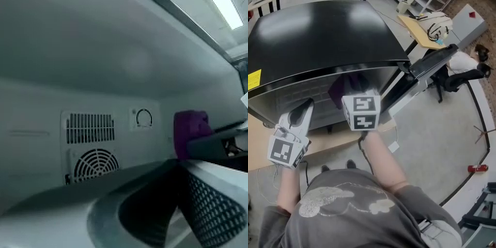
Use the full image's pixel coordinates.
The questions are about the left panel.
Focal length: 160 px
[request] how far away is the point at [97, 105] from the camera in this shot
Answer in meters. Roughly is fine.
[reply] 0.29 meters
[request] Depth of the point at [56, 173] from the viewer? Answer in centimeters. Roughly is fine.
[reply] 24 centimeters
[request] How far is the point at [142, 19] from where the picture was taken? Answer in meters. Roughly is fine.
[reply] 0.10 meters
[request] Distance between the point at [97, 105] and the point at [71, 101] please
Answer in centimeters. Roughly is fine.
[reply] 5 centimeters
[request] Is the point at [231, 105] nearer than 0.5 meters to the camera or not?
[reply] yes
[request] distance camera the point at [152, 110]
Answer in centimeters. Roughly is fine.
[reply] 36 centimeters
